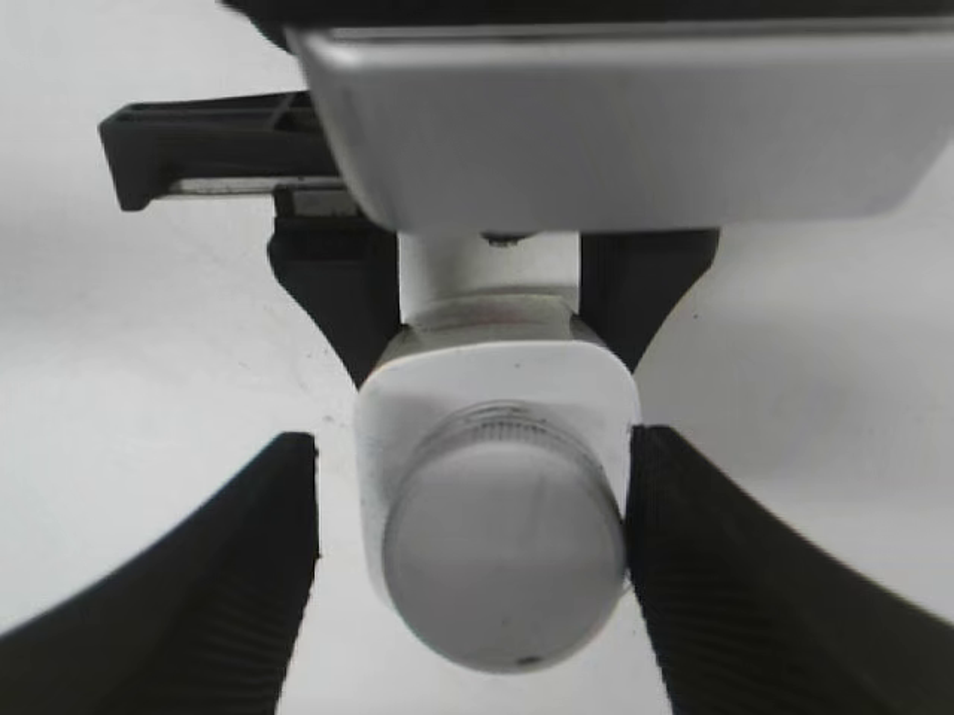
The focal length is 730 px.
Are my fingertips within 30 mm of the cap at 504,554? Return a boolean. true
